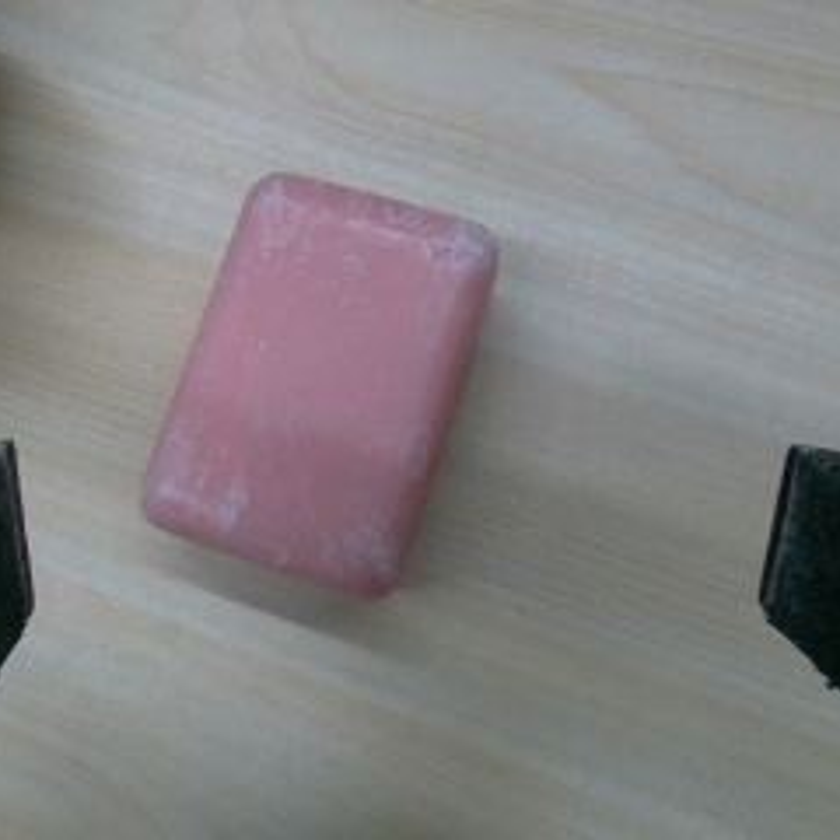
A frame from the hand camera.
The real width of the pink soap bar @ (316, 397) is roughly 51 millimetres.
